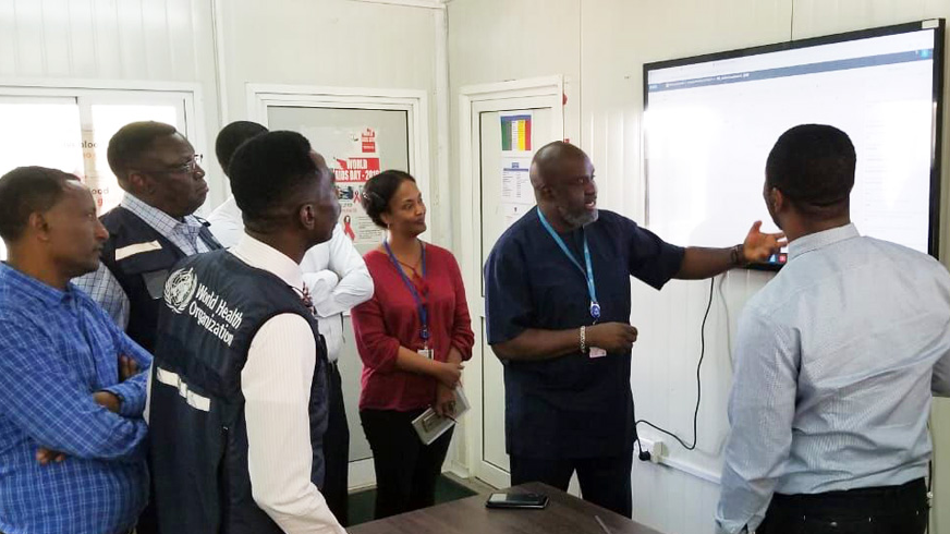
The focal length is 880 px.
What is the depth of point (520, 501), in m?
2.19
